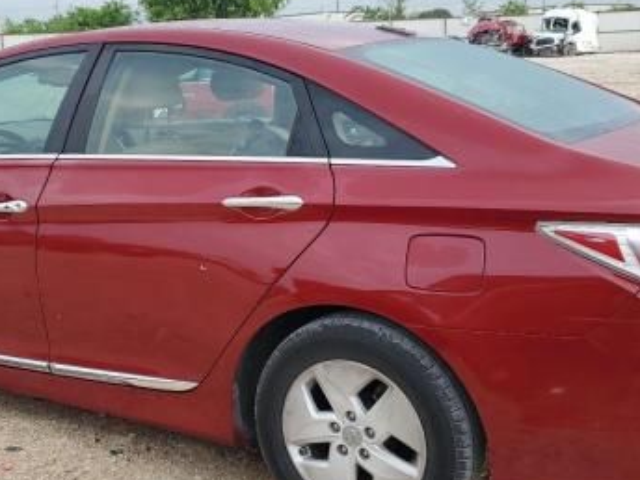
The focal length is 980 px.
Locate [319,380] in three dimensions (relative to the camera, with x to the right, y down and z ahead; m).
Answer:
(0.00, 0.40, 2.80)

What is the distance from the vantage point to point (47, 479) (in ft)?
10.8

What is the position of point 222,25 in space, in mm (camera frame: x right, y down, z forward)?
(-340, -746, 3402)

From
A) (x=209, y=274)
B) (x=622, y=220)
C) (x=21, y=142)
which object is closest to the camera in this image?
(x=622, y=220)

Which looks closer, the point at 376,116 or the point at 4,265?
the point at 376,116

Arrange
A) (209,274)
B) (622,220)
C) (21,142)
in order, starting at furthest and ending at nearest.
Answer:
1. (21,142)
2. (209,274)
3. (622,220)

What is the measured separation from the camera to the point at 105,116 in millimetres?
3330

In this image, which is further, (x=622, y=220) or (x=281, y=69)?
(x=281, y=69)

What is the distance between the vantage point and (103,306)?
321 cm

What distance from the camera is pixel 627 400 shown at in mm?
2448

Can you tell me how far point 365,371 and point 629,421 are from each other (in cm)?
70

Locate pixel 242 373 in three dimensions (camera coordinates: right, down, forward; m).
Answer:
(-0.24, 0.41, 2.99)

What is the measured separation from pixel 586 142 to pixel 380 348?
0.80 metres

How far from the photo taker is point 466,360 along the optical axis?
257 centimetres

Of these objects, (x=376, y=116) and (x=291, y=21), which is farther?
(x=291, y=21)

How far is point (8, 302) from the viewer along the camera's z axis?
344 centimetres

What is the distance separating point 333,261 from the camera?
272 cm

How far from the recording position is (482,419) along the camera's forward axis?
260cm

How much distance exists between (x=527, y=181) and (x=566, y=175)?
10cm

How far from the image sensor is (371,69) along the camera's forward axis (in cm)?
292

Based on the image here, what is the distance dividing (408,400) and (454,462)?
0.66 ft

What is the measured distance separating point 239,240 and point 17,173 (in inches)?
39.5

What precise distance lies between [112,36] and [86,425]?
147cm
